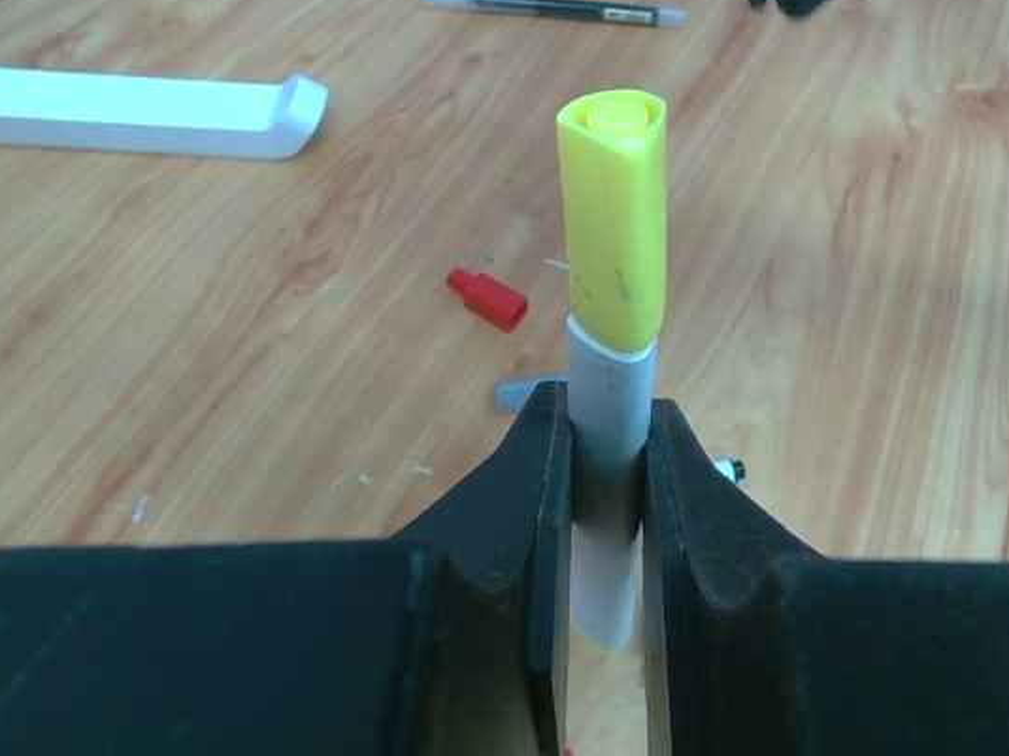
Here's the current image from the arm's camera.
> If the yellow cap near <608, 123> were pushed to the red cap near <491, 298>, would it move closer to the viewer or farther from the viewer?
farther
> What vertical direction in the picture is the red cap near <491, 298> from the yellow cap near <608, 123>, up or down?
down
